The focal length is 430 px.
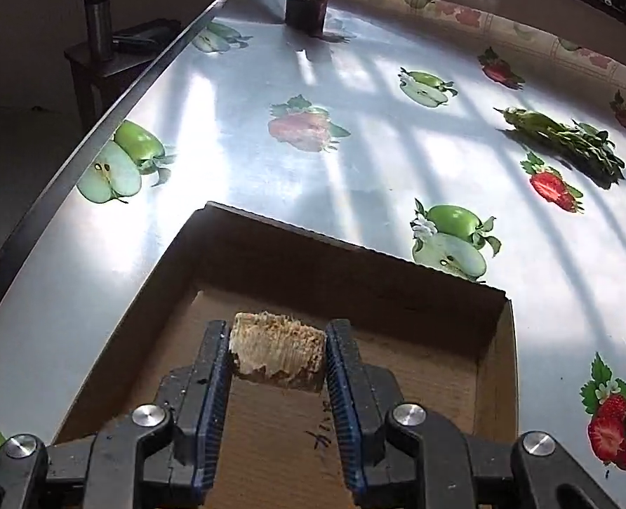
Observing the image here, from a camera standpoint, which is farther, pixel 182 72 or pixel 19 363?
pixel 182 72

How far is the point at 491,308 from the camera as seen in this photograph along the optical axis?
24.6 centimetres

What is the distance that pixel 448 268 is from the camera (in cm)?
30.6

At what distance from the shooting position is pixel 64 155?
1338mm

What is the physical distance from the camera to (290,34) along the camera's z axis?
525mm

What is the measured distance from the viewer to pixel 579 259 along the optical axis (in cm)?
33.6

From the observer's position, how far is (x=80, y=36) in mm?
1195

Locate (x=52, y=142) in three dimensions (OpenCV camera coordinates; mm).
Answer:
(-982, -412, 1376)

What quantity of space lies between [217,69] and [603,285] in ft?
1.444

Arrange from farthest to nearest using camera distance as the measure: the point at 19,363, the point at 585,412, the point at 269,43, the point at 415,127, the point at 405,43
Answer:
the point at 405,43 → the point at 269,43 → the point at 415,127 → the point at 585,412 → the point at 19,363

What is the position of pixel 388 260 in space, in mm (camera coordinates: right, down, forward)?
(44, 4, 249)

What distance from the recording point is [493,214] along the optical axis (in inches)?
13.83

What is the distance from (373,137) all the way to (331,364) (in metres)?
0.315

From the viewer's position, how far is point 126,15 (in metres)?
1.144

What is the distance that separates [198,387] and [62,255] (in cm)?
18.8

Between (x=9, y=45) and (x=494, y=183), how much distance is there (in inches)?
67.13

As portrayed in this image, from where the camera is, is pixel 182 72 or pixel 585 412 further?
pixel 182 72

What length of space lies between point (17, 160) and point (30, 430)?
151.4 centimetres

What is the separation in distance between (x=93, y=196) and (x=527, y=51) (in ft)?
2.096

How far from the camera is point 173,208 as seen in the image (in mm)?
297

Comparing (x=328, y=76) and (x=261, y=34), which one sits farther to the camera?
(x=261, y=34)

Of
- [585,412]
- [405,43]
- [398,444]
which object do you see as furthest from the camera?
[405,43]

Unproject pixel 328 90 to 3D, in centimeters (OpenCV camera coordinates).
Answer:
(1.8, -17.4, 43.8)
